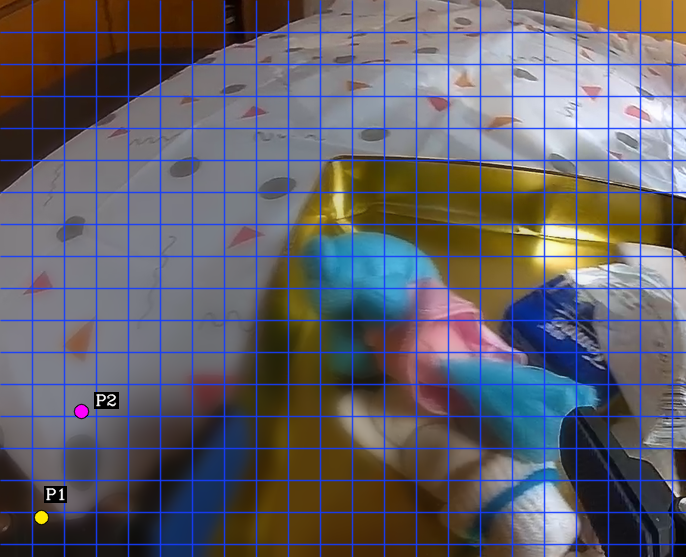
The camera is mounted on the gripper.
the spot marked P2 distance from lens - 228 millimeters.
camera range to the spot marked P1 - 198 millimeters.
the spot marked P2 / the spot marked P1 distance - 70 millimeters.
